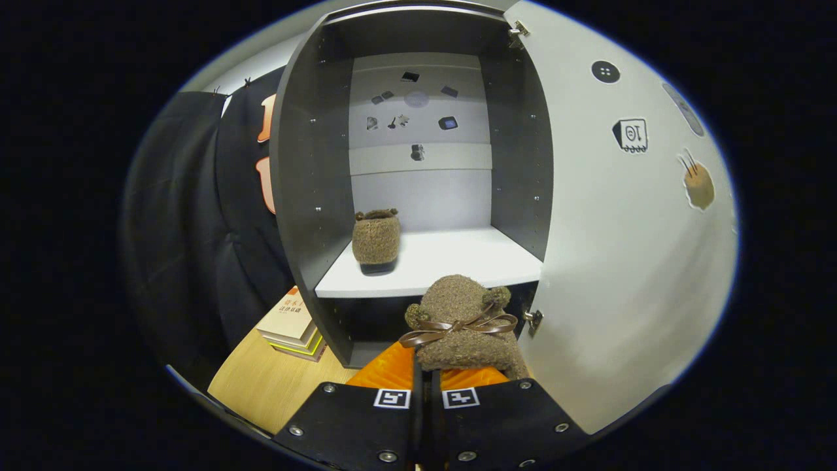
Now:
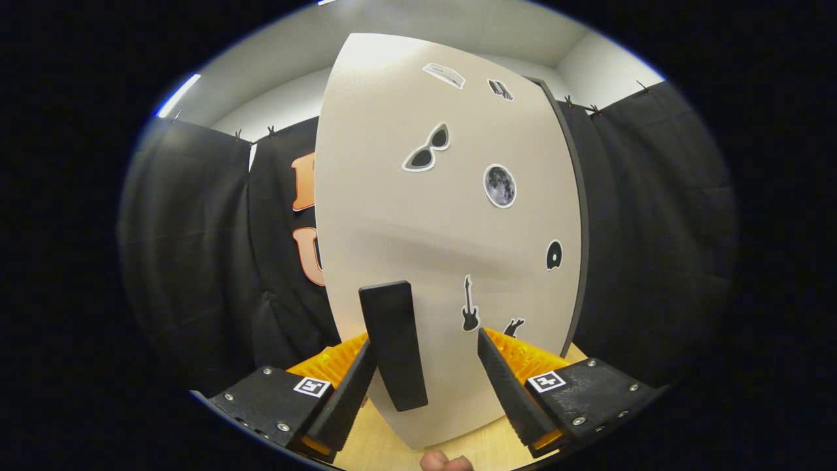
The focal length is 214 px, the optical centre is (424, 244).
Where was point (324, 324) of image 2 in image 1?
[285, 263]
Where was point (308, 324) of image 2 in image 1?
[272, 265]
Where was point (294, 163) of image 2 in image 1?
[264, 102]
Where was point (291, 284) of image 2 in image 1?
[254, 223]
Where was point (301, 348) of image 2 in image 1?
[265, 293]
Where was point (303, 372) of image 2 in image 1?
on the gripper
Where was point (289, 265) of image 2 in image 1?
[252, 201]
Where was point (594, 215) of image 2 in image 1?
hidden
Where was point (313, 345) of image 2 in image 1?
[276, 287]
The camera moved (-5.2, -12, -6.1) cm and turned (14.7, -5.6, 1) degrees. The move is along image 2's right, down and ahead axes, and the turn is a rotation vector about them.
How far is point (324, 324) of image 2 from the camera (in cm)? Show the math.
In image 1: (285, 263)
Lens distortion: too large to triangulate
Estimated depth ≈ 78.4 cm
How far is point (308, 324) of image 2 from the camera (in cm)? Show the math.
In image 1: (272, 265)
Lens distortion: too large to triangulate
Estimated depth ≈ 80.3 cm
